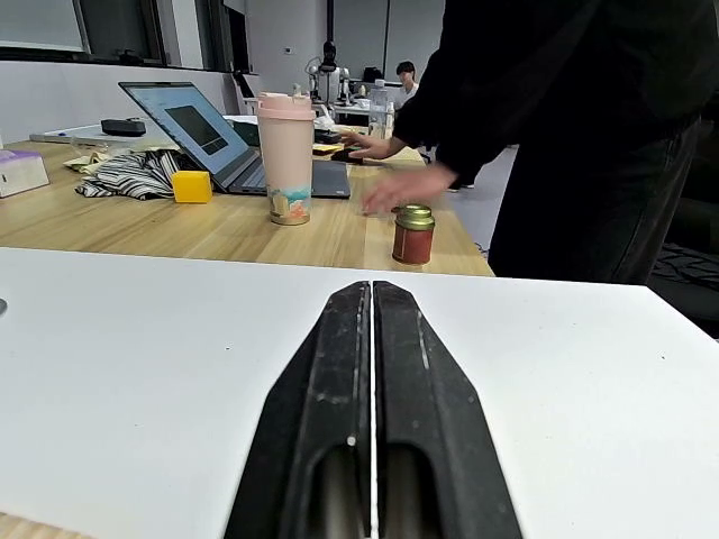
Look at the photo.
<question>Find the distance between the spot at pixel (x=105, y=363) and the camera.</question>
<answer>261 millimetres.</answer>
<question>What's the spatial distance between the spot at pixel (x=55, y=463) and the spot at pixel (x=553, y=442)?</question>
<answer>307 millimetres.</answer>
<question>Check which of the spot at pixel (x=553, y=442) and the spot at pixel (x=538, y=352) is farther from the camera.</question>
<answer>The spot at pixel (x=538, y=352).</answer>
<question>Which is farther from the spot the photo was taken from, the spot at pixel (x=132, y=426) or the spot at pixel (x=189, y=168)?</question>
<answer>The spot at pixel (x=189, y=168).</answer>
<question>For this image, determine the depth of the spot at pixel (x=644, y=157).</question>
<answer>538 millimetres.</answer>
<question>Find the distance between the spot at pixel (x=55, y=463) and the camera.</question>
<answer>192 millimetres.</answer>
